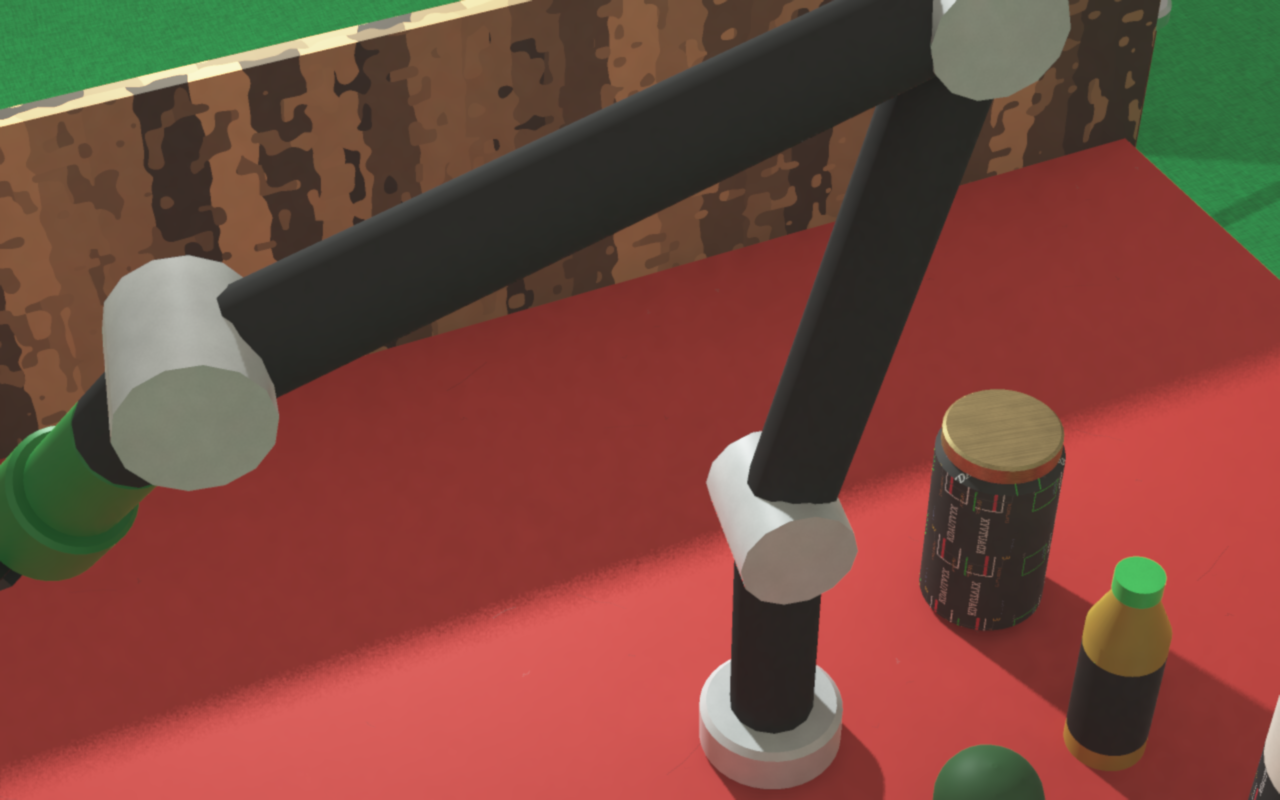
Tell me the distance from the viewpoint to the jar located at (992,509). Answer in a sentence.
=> Looking through the camera, the jar located at (992,509) is about 1.31 m away.
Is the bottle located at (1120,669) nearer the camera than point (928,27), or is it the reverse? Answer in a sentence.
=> Looking at the bottle located at (1120,669) and point (928,27), the camera sits closer to point (928,27).
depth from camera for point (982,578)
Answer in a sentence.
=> The distance from the camera to point (982,578) is 1.35 m.
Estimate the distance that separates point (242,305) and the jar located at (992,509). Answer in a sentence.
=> The jar located at (992,509) lies at a distance from point (242,305) of about 0.60 m.
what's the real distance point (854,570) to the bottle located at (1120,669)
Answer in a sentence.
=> The vector from point (854,570) to the bottle located at (1120,669) has a length of 0.24 m.
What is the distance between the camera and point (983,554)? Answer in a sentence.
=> Point (983,554) sits 1.34 m from the camera.
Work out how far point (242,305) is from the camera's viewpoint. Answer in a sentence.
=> The estimated depth of point (242,305) from the camera is 0.87 m.
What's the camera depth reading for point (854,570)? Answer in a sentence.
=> The camera is separated from point (854,570) by 1.43 m.
